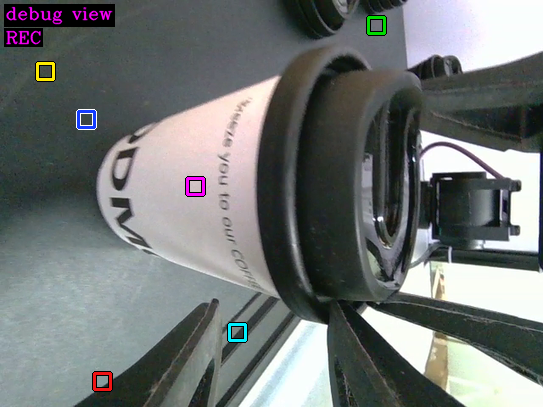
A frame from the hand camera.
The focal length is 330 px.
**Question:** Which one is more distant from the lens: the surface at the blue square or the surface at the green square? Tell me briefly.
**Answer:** My answer is the surface at the green square.

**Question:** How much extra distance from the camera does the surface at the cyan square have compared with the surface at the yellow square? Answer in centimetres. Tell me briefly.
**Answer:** Estimated 9.8cm.

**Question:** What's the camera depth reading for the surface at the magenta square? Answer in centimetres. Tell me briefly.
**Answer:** The surface at the magenta square sits about 9.8cm away.

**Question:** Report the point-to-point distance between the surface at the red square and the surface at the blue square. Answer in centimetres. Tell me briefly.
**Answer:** I get 12.0cm.

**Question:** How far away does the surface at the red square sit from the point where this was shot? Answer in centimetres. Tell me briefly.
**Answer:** 15.3cm, roughly.

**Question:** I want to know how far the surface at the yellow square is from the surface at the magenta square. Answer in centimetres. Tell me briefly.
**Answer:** Close to 9.1cm.

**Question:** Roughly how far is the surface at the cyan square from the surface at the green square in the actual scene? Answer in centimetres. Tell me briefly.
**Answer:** 43.9cm

